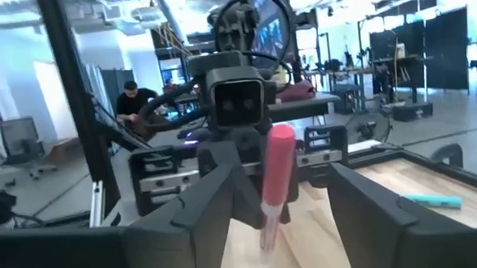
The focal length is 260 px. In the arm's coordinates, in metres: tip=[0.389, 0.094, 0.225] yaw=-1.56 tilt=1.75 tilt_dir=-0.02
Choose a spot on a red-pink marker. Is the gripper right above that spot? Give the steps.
Red-pink marker: at (280, 155)
Spot straight below the gripper: (283, 174)
Offset right in the picture ≈ 0.000 m
Offset up in the picture ≈ 0.002 m
Picture right, in the arm's axes = (cos(yaw), sin(yaw)) = (cos(-1.56), sin(-1.56)) = (0.011, -1.000)
Picture up, in the arm's axes = (-sin(yaw), cos(yaw)) = (1.000, 0.011)
Move = offset right × picture right + offset up × picture up = 0.000 × (0.011, -1.000) + 0.002 × (1.000, 0.011) = (0.002, 0.000) m
New position = tip + move = (0.389, 0.094) + (0.002, 0.000) = (0.391, 0.094) m
Distance to move = √(0.002² + 0.000²) = 0.002 m
Lined up (within 0.02 m)? 0.002 < 0.02, so yes
